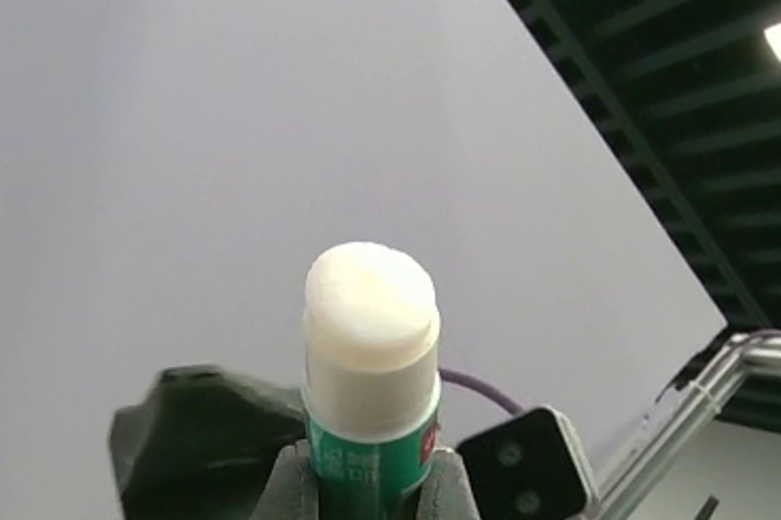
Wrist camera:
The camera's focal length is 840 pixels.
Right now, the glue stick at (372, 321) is 5.1cm from the gripper tips.
